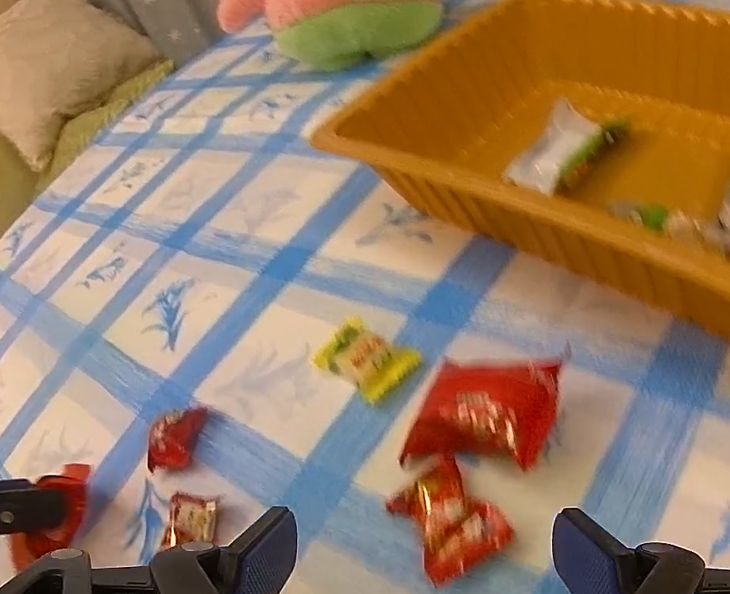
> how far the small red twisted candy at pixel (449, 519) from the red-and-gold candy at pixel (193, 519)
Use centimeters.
~11.5 centimetres
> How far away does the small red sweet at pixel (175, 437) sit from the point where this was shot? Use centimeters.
~27.5 centimetres
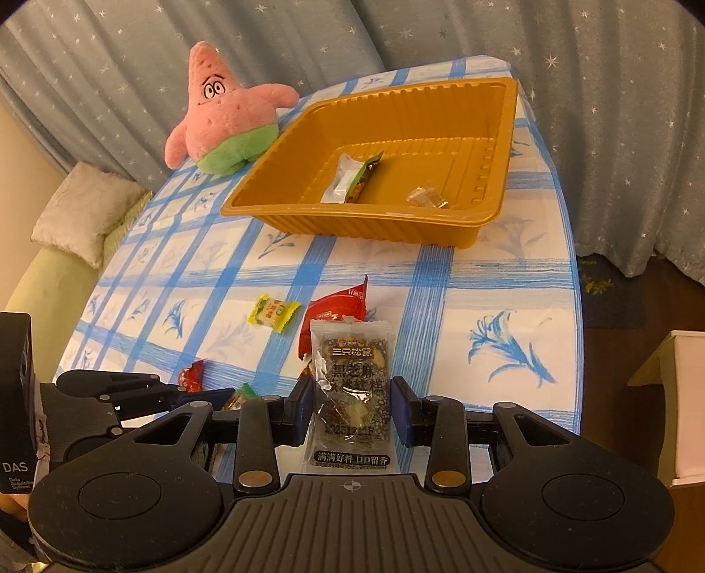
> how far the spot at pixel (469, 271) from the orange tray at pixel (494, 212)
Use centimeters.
~6.8 centimetres
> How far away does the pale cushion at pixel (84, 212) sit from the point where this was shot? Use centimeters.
~98.8 centimetres
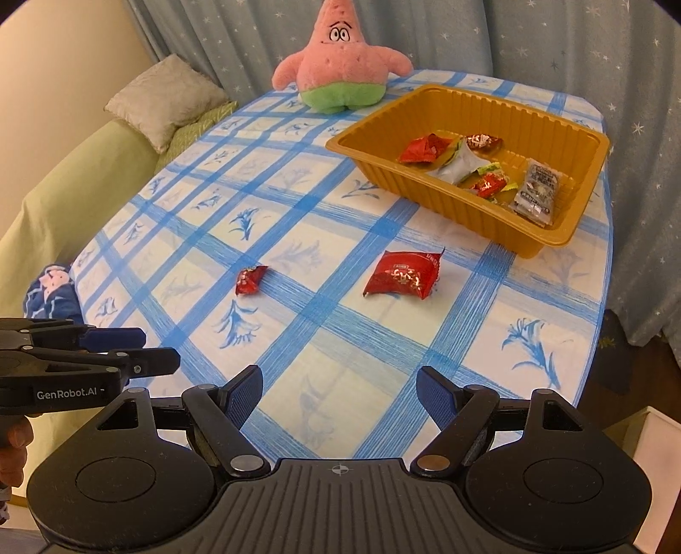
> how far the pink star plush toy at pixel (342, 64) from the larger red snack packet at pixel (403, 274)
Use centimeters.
~41.2 centimetres
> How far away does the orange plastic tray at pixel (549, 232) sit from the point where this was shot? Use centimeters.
~19.3 centimetres
